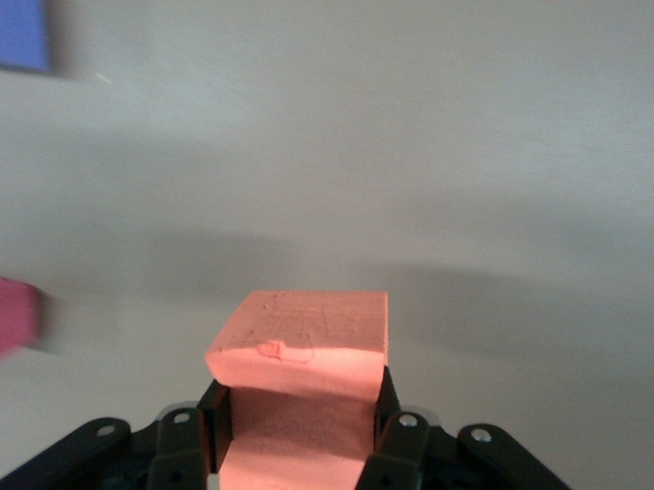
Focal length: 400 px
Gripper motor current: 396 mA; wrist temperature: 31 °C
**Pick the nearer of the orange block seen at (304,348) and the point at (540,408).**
orange block seen at (304,348)

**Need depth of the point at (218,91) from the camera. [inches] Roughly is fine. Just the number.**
12

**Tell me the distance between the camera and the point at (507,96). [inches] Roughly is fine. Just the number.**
12

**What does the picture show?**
A black robotic gripper is holding a salmon-orange block over a grey surface, with a blue object and a pink object partly visible at the left.

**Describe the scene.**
A black gripper holds a salmon-orange block with a worn or dented patch near its upper edge. Parts of a blue object and a pink object show at the left side of the view. The rest is a plain, smooth grey surface with soft shadows and reflections.

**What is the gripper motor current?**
396 mA

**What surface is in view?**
A smooth, plain grey surface

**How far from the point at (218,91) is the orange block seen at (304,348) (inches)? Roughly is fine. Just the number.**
10

